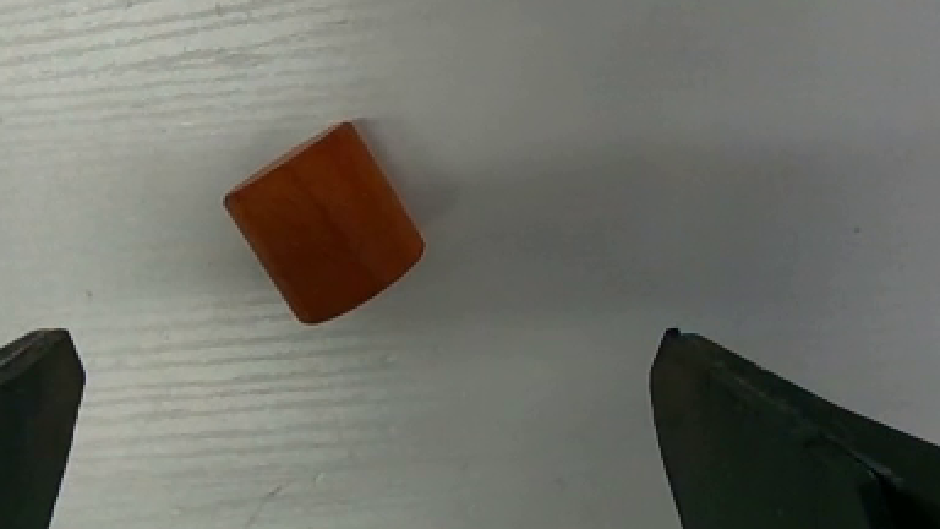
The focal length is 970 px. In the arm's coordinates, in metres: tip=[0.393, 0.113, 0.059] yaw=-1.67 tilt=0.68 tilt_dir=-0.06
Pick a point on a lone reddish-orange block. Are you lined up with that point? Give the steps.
Lone reddish-orange block: at (324, 226)
Where the gripper would land if lowered vertically: (367, 304)
Error right in the picture ≈ -0.008 m
Error up in the picture ≈ 0.015 m
Picture right, in the arm's axes = (cos(yaw), sin(yaw)) = (cos(-1.67), sin(-1.67)) = (-0.099, -0.995)
Picture up, in the arm's axes = (-sin(yaw), cos(yaw)) = (0.995, -0.099)
Move = error right · picture right + error up · picture up = -0.008 · (-0.099, -0.995) + 0.015 · (0.995, -0.099) = (0.016, 0.006) m
Target = tip + move = (0.393, 0.113) + (0.016, 0.006) = (0.409, 0.119) m
Length of the move = √(0.016² + 0.006²) = 0.017 m
Lined up (within 0.02 m)? 0.017 < 0.02, so yes
